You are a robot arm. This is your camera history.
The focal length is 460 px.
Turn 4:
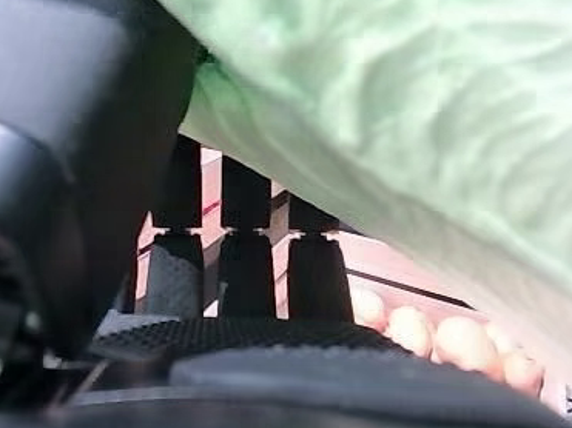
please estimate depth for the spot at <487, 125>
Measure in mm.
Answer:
81mm
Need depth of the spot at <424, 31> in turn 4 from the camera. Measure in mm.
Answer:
76mm
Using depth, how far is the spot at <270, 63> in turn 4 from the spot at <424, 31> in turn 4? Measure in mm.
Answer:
24mm
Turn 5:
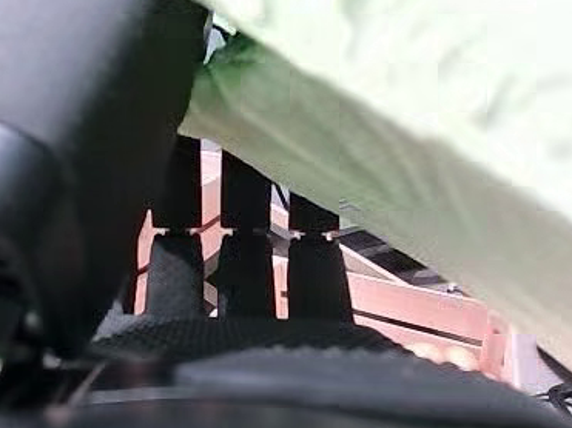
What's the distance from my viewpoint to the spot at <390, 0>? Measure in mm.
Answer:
77mm
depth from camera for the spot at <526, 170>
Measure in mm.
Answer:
80mm
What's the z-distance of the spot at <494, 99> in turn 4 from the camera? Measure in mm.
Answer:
79mm
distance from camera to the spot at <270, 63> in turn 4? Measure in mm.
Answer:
75mm
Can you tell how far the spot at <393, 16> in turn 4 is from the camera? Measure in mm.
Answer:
75mm
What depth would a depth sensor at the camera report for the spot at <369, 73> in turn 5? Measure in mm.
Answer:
77mm
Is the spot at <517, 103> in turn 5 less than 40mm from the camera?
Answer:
no
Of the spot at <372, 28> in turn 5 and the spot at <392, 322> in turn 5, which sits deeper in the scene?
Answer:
the spot at <392, 322> in turn 5
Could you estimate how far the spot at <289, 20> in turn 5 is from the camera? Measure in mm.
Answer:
73mm
